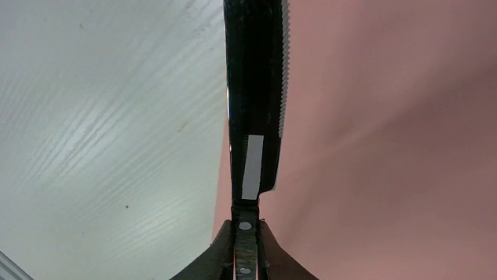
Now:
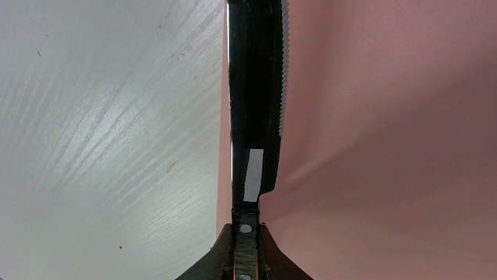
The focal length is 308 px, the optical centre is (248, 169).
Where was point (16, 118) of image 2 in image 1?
[45, 86]
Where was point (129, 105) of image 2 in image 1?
[153, 73]
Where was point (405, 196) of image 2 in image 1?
[372, 149]
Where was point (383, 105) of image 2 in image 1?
[355, 73]
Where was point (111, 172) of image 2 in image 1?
[126, 136]
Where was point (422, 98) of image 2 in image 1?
[383, 67]
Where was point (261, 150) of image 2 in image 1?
moved
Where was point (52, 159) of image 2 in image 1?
[72, 125]
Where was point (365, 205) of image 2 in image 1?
[342, 159]
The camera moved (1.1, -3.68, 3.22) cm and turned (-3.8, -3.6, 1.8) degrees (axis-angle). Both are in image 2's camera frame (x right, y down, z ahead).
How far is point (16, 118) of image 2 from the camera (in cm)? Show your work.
Match in image 1: (45, 86)
Lens distortion: small
Without the rotation = (45, 86) rotated by (3.8, 3.6, -1.8) degrees = (65, 73)
Disparity in x = 65 − 16 = 49 px
Pixels from centre = 65 − 248 = -183 px
Depth = (focal length × move right − pixels from centre × move ahead) ÷ disparity = (308 × 1.1 − (-183) × 3.22) ÷ 49 = (338.8 − (-589.26)) ÷ 49 = 928.06 ÷ 49 = 18.9 cm
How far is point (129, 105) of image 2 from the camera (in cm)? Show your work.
Match in image 1: (153, 73)
Lens distortion: small
Without the rotation = (153, 73) rotated by (3.8, 3.6, -1.8) degrees = (169, 55)
Disparity in y = 55 − 105 = -50 px
Pixels from centre = 55 − 169 = -114 px
Depth = (focal length × move down − pixels from centre × move ahead) ÷ disparity = (308 × (-3.68) − (-114) × 3.22) ÷ (-50) = (-1133.44 − (-367.08)) ÷ (-50) = -766.36 ÷ (-50) = 15.3 cm
